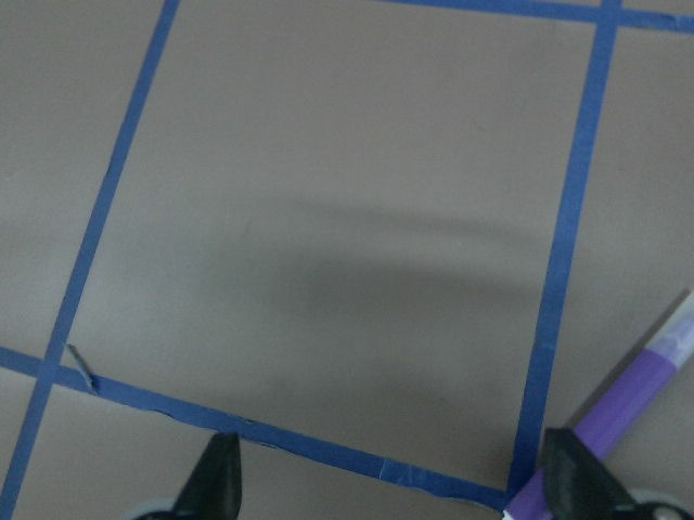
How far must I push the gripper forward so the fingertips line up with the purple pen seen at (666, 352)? approx. 0.049 m
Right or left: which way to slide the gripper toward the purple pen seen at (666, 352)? right
